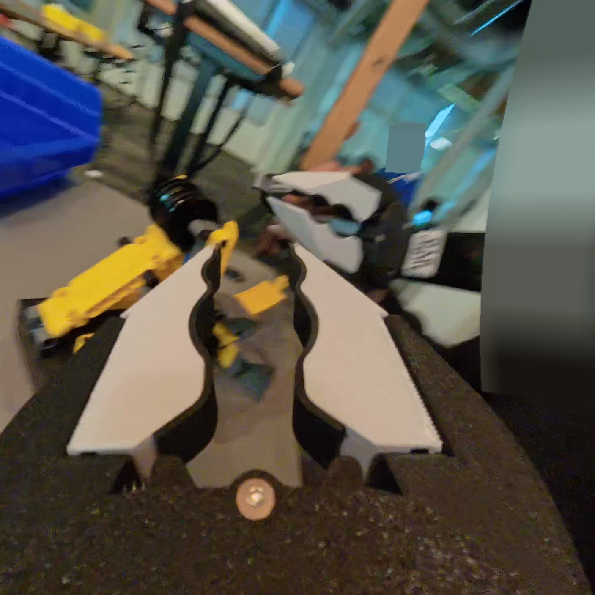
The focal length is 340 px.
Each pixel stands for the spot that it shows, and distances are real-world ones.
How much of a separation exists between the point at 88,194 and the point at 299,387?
1.292 ft

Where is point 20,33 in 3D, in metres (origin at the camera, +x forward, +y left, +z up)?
(3.937, 3.699, 3.514)

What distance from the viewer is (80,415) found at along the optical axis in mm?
64

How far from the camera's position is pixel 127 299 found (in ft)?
0.641

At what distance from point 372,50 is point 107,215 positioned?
258.8 cm

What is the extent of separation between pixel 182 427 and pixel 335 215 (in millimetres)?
228

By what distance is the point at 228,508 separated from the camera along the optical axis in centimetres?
5.2

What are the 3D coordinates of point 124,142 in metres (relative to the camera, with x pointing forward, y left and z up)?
(3.190, 1.780, 1.571)

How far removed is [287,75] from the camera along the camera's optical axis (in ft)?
4.340

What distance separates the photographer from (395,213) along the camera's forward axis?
28.6 cm

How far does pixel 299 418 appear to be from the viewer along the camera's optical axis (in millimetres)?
77

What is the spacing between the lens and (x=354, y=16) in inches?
157.85

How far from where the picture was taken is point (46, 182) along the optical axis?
326 millimetres

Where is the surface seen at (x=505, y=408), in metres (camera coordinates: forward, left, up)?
(0.284, -0.153, -0.083)

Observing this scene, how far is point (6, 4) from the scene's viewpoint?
1.954 metres

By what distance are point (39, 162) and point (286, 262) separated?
13.52 inches
